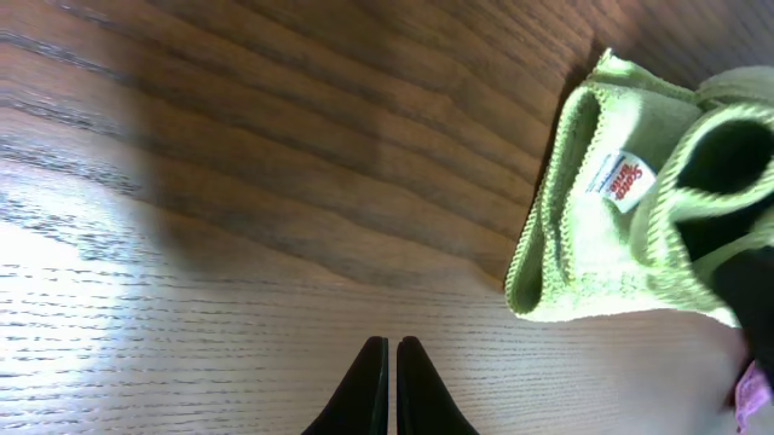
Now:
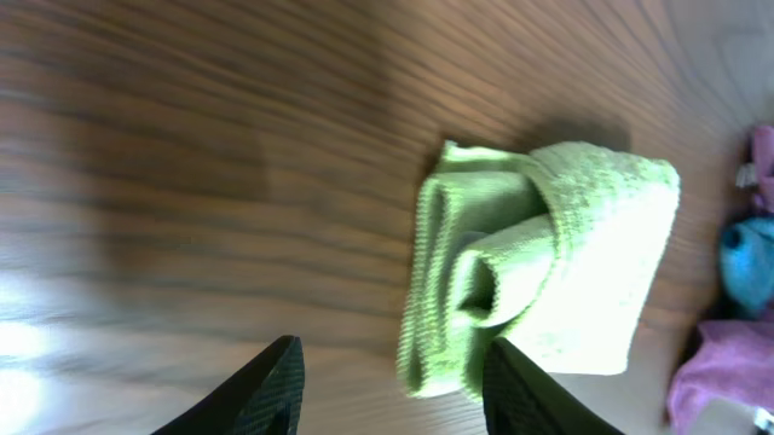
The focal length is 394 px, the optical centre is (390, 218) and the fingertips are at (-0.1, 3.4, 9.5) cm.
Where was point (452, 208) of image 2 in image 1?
[603, 119]
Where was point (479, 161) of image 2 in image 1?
[629, 78]
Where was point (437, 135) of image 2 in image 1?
[589, 44]
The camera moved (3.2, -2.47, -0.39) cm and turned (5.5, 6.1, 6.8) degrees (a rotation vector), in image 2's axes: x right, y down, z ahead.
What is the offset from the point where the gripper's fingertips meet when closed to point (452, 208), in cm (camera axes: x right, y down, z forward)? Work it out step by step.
Same point in image 1: (603, 119)
Lens distortion: small
Without the rotation = (603, 119) rotated by (-5.5, -6.1, -6.8) degrees = (538, 142)
Parallax in x = 538 - 452 = 86 px
Pixels from centre = 538 - 390 = 148 px
Depth = (focal length × move right - pixels from centre × move ahead) / parallax = (394 × 3.2 - 148 × (-0.39)) / 86 = (1260.8 - (-57.72)) / 86 = 1318.52 / 86 = 15.3 cm
Right of the camera = (x - centre x) × depth / focal length = (452 - 390) × 15.3 / 394 = 2.4 cm
Down from the camera = (y - centre y) × depth / focal length = (208 - 218) × 15.3 / 394 = -0.4 cm
From the fingertips = (right, down, depth) - fingertips = (2.4, -0.4, 15.3) - (-0.1, 3.4, 9.5) = (2.5, -3.8, 5.8) cm
Is that point where the fingertips would close? no
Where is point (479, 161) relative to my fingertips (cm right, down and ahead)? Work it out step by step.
Same point in image 1: (629, 78)
Lens distortion: small
Without the rotation = (629, 78) rotated by (-5.5, -6.1, -6.8) degrees = (555, 103)
Parallax in x = 555 - 479 = 76 px
Pixels from centre = 555 - 390 = 165 px
Depth = (focal length × move right - pixels from centre × move ahead) / parallax = (394 × 3.2 - 165 × (-0.39)) / 76 = (1260.8 - (-64.35)) / 76 = 1325.15 / 76 = 17.4 cm
Right of the camera = (x - centre x) × depth / focal length = (479 - 390) × 17.4 / 394 = 3.9 cm
Down from the camera = (y - centre y) × depth / focal length = (161 - 218) × 17.4 / 394 = -2.5 cm
From the fingertips = (right, down, depth) - fingertips = (3.9, -2.5, 17.4) - (-0.1, 3.4, 9.5) = (4.0, -5.9, 7.9) cm
Is that point where the fingertips would close? no
